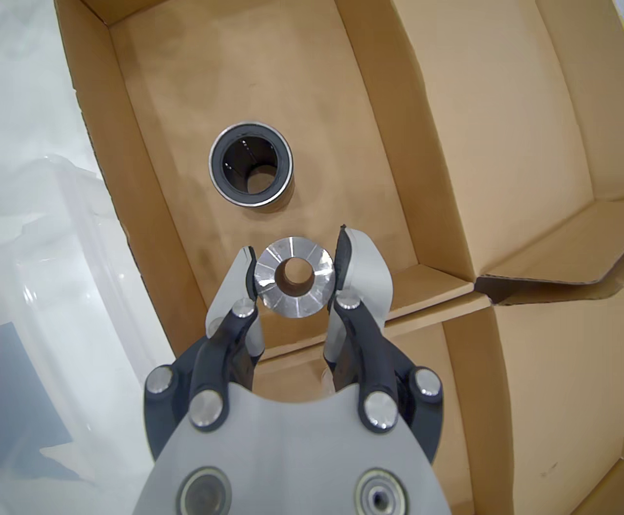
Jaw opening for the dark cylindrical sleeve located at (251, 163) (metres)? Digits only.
0.051
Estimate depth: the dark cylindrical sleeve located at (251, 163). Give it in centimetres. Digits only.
18.5
